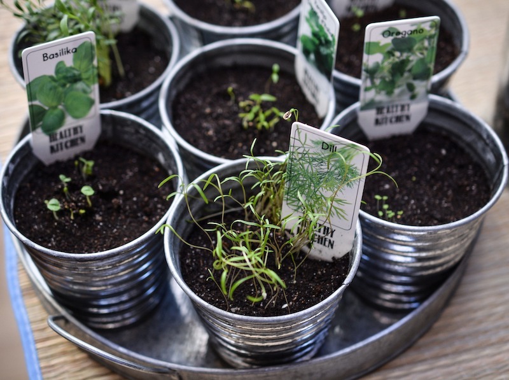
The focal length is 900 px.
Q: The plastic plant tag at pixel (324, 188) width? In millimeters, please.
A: It's about 40 mm across.
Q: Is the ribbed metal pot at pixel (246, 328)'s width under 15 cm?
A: yes
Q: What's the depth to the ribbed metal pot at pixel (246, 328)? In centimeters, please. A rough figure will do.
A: 45 cm from the camera.
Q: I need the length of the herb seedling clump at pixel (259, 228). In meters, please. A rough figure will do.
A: My estimate is 0.12 m.
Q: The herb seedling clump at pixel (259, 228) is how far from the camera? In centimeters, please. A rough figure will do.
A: Close to 51 cm.
